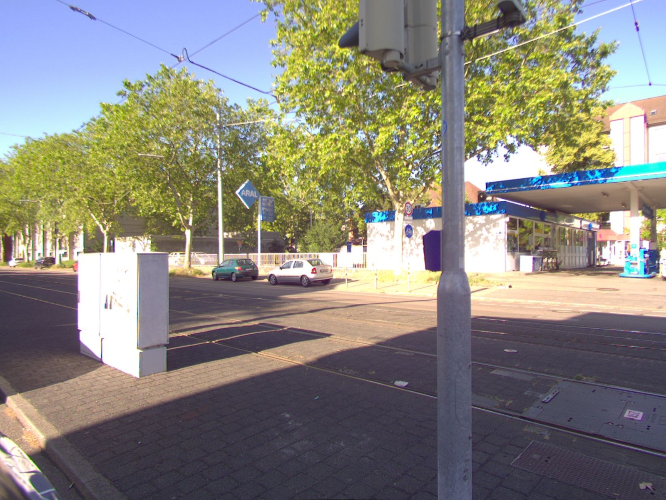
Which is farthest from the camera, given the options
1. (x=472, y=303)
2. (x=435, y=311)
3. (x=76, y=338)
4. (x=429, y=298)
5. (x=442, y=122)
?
(x=429, y=298)

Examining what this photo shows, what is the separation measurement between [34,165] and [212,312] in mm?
44041

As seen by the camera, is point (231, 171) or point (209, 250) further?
point (209, 250)

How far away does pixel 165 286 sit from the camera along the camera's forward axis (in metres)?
4.93

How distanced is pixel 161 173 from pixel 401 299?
28945 mm

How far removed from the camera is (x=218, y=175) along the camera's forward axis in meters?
36.4

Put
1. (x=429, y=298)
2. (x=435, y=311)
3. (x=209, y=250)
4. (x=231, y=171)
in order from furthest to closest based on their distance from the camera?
(x=209, y=250), (x=231, y=171), (x=429, y=298), (x=435, y=311)

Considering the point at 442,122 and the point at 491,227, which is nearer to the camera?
the point at 442,122

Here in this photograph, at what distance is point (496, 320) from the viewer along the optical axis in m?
8.49

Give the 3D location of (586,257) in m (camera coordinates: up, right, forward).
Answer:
(-0.69, 22.99, 37.14)

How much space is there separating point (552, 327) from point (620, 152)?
5313cm

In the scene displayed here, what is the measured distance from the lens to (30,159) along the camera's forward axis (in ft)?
159

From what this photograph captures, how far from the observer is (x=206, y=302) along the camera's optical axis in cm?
1258

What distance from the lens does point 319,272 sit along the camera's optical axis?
69.7 feet

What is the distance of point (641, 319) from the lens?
874cm

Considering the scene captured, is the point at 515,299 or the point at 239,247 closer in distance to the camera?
the point at 515,299

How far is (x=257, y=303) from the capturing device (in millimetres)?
12097

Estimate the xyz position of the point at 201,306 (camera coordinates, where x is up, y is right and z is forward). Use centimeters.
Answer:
(-151, -359, 1150)

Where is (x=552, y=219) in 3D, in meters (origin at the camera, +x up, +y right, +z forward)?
(2.02, 15.26, 28.44)

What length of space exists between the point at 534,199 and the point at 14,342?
2592 cm

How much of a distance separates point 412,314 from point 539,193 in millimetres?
16902

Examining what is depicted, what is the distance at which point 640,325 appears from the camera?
26.0 ft

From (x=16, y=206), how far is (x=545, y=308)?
68.6 m
